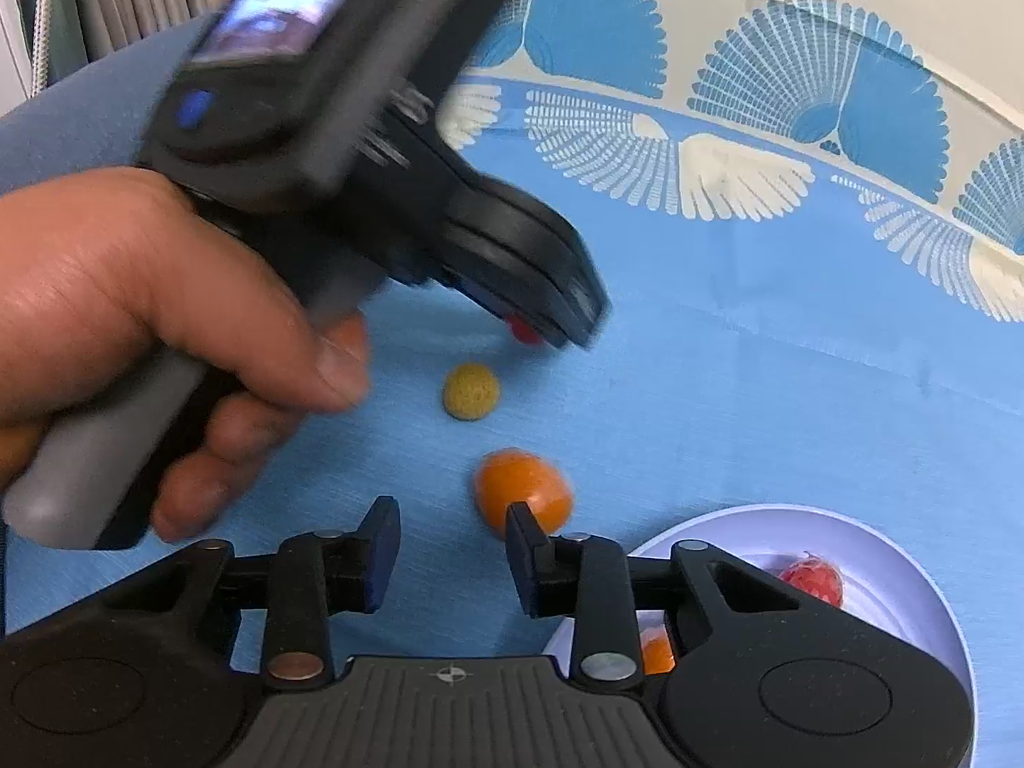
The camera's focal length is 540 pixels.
**Question:** Suppose the red fruit near 814,576 and the yellow-green fruit near 471,390 swapped spots. In the image, which side of the red fruit near 814,576 would the yellow-green fruit near 471,390 then be on: left or right?
A: right
B: left
**Answer:** A

**Question:** In a top-to-bottom list of what's in the photo, would the red fruit near 814,576 be placed after the yellow-green fruit near 471,390?
A: yes
B: no
**Answer:** A

**Question:** If the robot collected items in top-down order as shown in the photo, which of the red fruit near 814,576 or the yellow-green fruit near 471,390 would be collected earlier?
A: the yellow-green fruit
B: the red fruit
**Answer:** A

**Question:** Looking at the front of a transparency of this image, is the yellow-green fruit near 471,390 on the right or left of the red fruit near 814,576?
A: left
B: right
**Answer:** A

